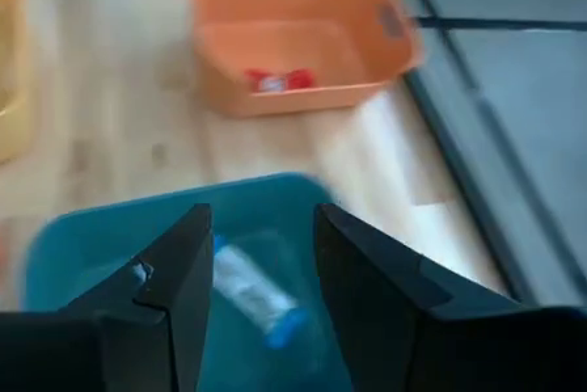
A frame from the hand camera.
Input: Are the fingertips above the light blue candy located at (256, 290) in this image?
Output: yes
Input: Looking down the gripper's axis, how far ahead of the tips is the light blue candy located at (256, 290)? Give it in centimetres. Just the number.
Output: 15.7
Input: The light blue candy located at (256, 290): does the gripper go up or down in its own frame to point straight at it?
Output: down
